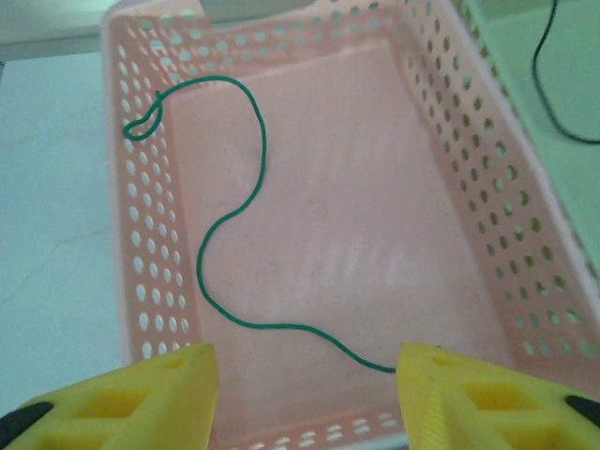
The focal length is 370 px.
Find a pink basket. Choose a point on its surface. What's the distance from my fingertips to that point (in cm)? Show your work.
Where the fingertips would meet: at (306, 361), depth ≈ 9.4 cm
Pink basket: at (405, 220), depth ≈ 25.6 cm
Ahead = object depth − fingertip depth = 25.6 − 9.4 = 16.2 cm
Right of the fingertips ≈ 7.1 cm
Down from the fingertips ≈ -3.7 cm
Total distance = √(ahead² + right² + down²) = √(16.2² + 7.1² + (-3.7)²) = 18.1 cm
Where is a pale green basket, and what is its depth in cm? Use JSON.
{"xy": [504, 27], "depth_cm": 29.6}
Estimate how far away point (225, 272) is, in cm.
25.6
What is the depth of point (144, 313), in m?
0.187
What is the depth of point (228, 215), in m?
0.268
